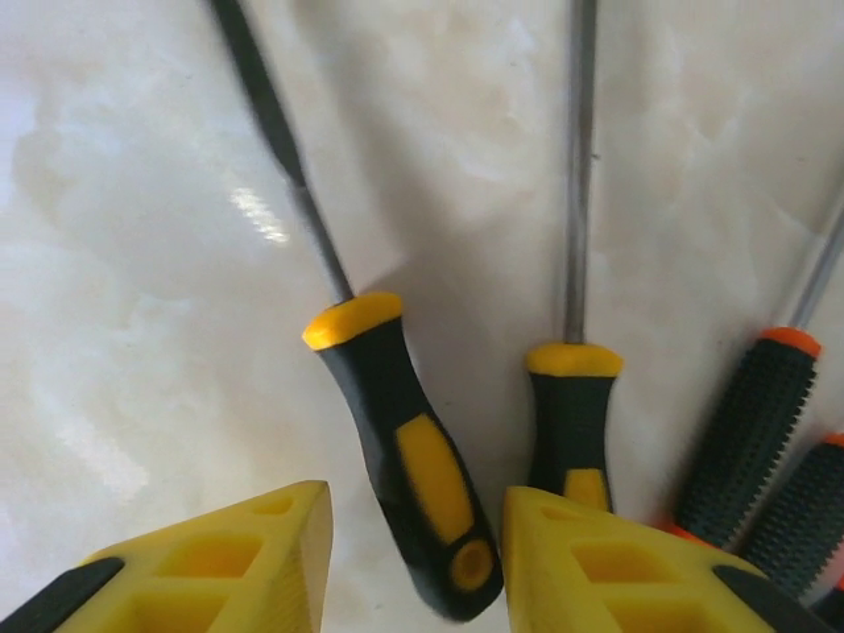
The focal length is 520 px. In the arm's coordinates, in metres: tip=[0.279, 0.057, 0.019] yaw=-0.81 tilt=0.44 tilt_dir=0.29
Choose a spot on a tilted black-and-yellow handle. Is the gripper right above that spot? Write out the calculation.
Tilted black-and-yellow handle: pixel (416, 475)
Spot straight below the gripper: (417, 510)
Gap right in the image ≈ -0.002 m
Gap up in the image ≈ 0.008 m
Image right, in the arm's axes = (cos(yaw), sin(yaw)) = (cos(-0.81), sin(-0.81)) = (0.689, -0.724)
Image up, in the arm's axes = (-sin(yaw), cos(yaw)) = (0.724, 0.689)
Move = gap right * image right + gap up * image up = -0.002 * (0.689, -0.724) + 0.008 * (0.724, 0.689) = (0.004, 0.007) m
Goal = tip + move = (0.279, 0.057) + (0.004, 0.007) = (0.283, 0.064) m
Length of the move = sqrt(0.004^2 + 0.007^2) = 0.008 m
Lined up (within 0.02 m)? 0.008 < 0.02, so yes
